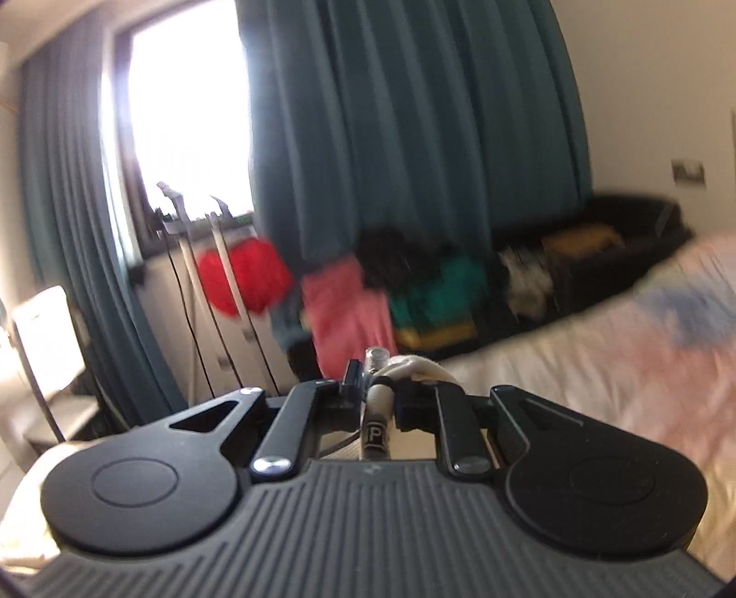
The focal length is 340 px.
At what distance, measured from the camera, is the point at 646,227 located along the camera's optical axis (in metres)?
1.083

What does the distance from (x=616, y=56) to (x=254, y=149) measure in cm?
163.2

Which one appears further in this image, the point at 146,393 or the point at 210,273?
the point at 146,393

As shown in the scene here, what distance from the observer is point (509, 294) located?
1017mm

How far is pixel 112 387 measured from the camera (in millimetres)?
1386

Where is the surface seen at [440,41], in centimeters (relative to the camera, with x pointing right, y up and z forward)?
(29.1, 109.3, 119.7)

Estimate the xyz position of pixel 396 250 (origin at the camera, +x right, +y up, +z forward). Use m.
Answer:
(0.084, 0.151, 1.344)

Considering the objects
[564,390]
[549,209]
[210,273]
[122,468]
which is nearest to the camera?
[122,468]

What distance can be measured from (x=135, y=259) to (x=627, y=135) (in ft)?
7.911

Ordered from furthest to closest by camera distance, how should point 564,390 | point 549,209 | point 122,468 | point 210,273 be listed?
point 549,209 → point 210,273 → point 564,390 → point 122,468

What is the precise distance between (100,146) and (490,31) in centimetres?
198.9

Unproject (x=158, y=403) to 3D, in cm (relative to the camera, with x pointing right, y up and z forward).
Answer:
(-120.4, -63.5, 154.6)

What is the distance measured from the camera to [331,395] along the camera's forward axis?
0.095 m

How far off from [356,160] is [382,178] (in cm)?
13.2

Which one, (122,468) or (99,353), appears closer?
(122,468)

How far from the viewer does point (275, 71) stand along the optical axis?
1236mm

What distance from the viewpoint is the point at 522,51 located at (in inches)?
47.13

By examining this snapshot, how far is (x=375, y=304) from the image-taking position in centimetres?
120.0

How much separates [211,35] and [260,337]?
5.267ft

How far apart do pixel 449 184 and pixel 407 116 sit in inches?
13.50

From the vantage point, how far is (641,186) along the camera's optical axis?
3.523 feet

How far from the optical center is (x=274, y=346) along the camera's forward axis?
1.297 m

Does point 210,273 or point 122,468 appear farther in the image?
point 210,273
